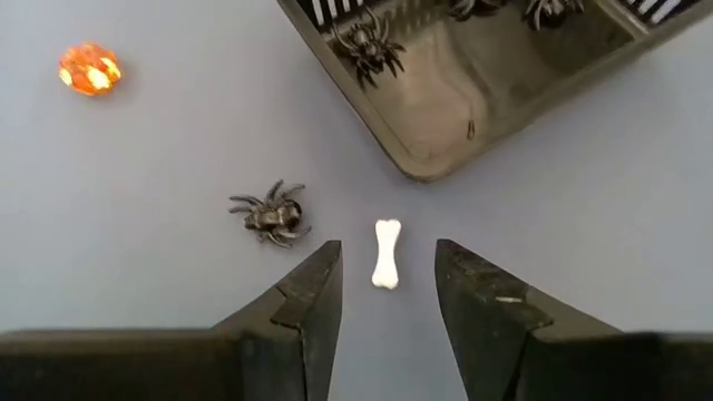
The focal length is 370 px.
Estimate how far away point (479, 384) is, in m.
0.08
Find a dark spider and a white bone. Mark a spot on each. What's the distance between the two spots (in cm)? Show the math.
Dark spider: pixel (273, 218), depth ≈ 14.3 cm
White bone: pixel (384, 277), depth ≈ 13.4 cm
Offset in the image plane ≈ 4.8 cm
Depth offset = 14.3 - 13.4 = 0.9 cm
Distance = sqrt(offset in the image plane^2 + depth offset^2) = sqrt(4.8^2 + 0.9^2) = 4.9 cm
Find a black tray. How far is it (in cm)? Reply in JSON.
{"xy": [494, 71], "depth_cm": 16.0}
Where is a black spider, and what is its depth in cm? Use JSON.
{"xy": [543, 18], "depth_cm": 16.6}
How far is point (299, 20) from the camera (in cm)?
10.9
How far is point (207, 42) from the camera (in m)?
0.18
